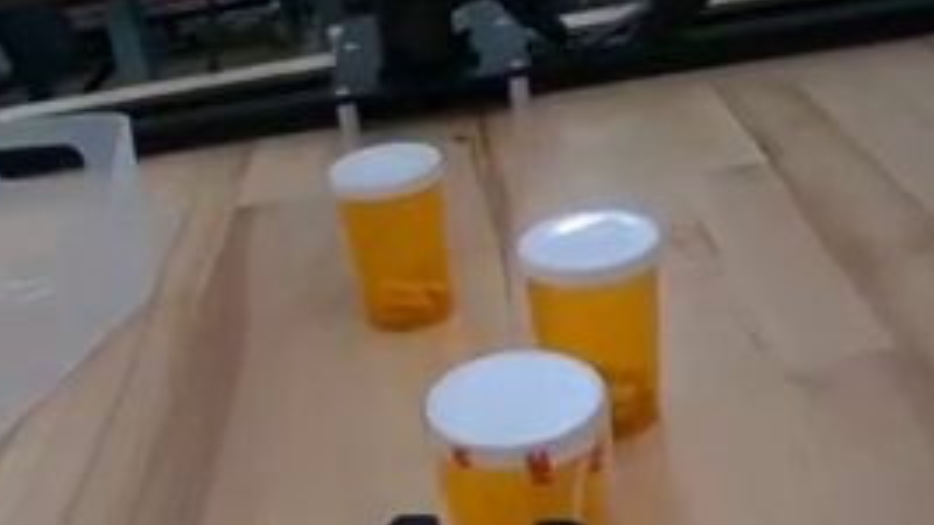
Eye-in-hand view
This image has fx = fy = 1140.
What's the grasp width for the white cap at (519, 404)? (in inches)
1.8

